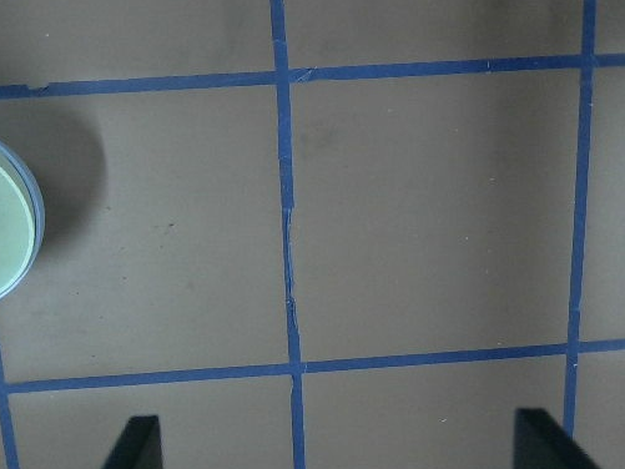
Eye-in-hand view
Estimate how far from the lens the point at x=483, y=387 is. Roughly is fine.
Roughly 0.51 meters.

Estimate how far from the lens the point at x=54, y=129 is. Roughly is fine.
Roughly 0.43 meters.

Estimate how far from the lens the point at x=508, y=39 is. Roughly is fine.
Roughly 0.44 meters.

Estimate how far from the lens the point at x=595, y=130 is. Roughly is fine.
Roughly 0.46 meters.

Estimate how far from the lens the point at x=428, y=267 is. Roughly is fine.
Roughly 0.48 meters.

